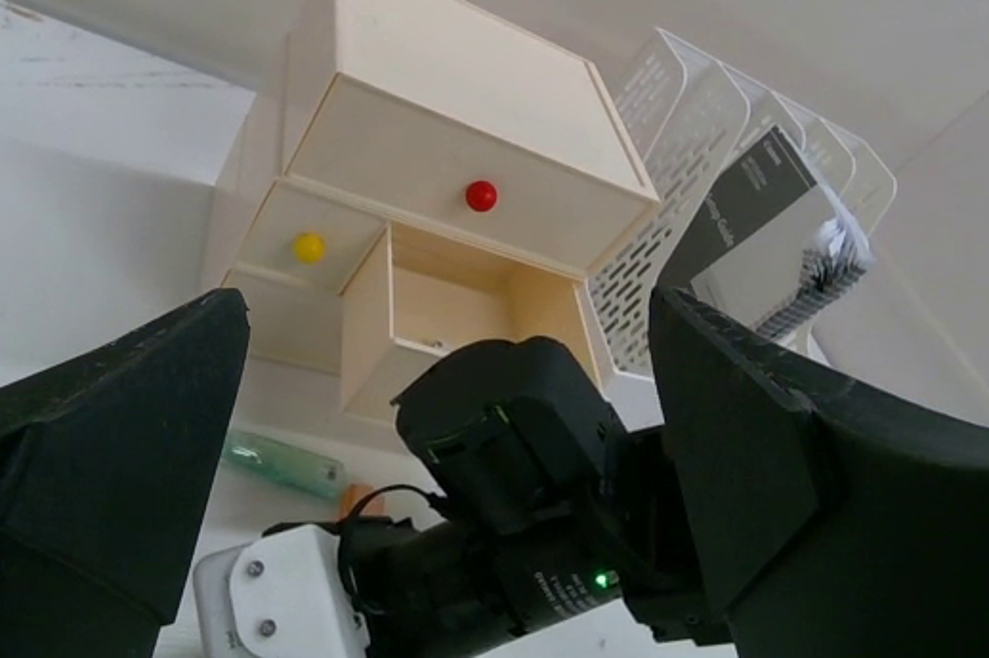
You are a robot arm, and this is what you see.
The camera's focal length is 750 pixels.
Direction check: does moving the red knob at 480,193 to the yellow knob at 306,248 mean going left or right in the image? left
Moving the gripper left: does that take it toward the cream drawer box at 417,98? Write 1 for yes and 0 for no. 1
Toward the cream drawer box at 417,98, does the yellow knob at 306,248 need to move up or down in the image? up
